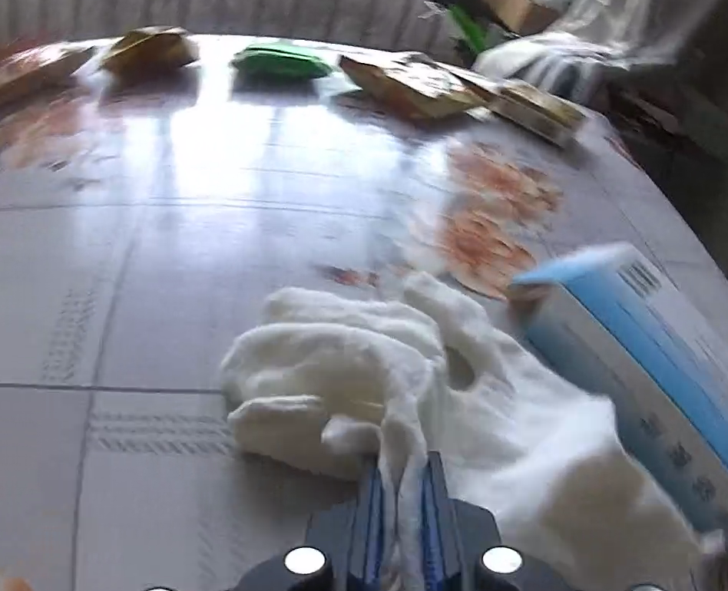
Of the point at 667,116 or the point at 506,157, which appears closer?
the point at 506,157

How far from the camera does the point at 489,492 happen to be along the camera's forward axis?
11.4 centimetres

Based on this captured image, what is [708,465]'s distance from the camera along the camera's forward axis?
128mm

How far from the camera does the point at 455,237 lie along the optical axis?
227 mm

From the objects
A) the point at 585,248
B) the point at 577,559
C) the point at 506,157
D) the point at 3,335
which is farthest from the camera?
the point at 506,157

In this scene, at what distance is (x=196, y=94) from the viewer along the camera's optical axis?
11.45 inches

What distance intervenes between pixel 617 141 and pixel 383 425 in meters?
0.476

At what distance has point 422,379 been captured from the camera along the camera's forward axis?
12.4cm

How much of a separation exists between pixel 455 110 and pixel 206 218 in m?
0.224

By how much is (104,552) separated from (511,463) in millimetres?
116

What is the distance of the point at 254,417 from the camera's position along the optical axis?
12.3cm

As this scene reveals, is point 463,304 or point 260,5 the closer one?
point 463,304

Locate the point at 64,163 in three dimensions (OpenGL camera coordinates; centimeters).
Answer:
(-16.1, 7.6, -21.2)

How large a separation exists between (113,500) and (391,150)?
23.9 cm

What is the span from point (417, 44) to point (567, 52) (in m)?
1.237

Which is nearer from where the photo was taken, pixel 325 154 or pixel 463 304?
pixel 463 304

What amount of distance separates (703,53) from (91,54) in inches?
47.89

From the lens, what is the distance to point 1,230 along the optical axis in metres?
0.169

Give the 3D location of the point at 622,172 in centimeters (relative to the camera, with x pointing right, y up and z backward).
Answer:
(23.1, 12.0, -37.6)

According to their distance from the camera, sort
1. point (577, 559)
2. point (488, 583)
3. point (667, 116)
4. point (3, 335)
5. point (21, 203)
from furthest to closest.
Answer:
point (667, 116), point (21, 203), point (3, 335), point (577, 559), point (488, 583)

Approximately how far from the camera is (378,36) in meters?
1.824

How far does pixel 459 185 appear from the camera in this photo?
26.8 centimetres

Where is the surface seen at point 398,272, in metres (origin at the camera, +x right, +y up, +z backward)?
(0.014, 0.010, -0.199)
